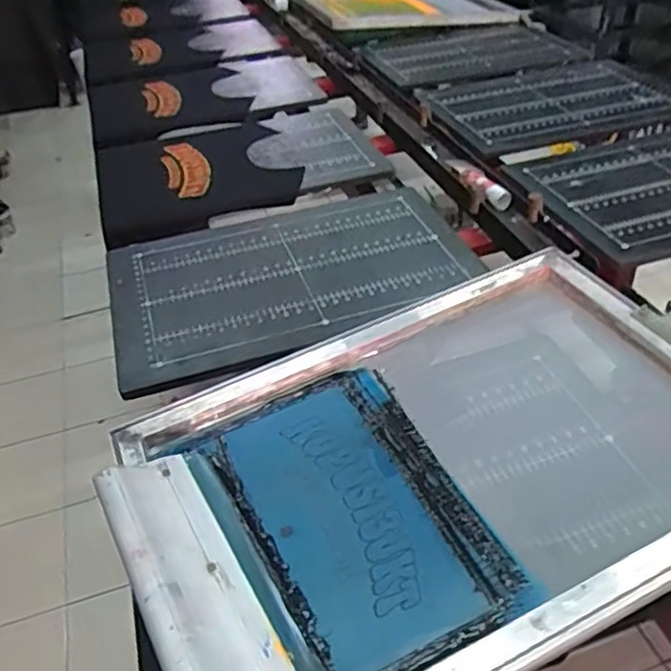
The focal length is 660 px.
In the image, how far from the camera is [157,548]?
25.58 inches

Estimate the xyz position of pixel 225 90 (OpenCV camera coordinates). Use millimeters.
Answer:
(-300, -668, 1816)

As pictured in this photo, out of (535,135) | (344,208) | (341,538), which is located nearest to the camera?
(341,538)

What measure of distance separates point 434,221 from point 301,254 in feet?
0.822

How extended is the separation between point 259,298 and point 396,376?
12.36 inches

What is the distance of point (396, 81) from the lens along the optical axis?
1.699 meters

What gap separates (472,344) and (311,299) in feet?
0.917

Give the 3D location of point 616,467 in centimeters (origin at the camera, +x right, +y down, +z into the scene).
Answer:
(31.6, 14.9, 72.7)

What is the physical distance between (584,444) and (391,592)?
0.305 metres

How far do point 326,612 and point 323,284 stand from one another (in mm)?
565

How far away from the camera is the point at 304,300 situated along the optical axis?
1034 mm

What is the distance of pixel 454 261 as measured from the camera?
1.073 meters

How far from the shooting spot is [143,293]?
110.1cm

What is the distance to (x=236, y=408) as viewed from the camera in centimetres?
82.4

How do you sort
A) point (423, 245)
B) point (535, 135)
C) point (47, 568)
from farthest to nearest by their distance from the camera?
point (47, 568) > point (535, 135) > point (423, 245)

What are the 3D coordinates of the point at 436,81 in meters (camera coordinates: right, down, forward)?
(0.260, -0.653, 1.696)

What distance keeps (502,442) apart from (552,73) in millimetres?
1191

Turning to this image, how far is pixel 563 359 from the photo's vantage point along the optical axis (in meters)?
0.865

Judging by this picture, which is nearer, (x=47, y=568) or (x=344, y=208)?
(x=344, y=208)

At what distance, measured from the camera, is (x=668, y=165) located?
1.243 metres

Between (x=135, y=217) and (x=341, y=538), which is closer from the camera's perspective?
(x=341, y=538)

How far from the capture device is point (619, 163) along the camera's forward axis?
1.268 meters
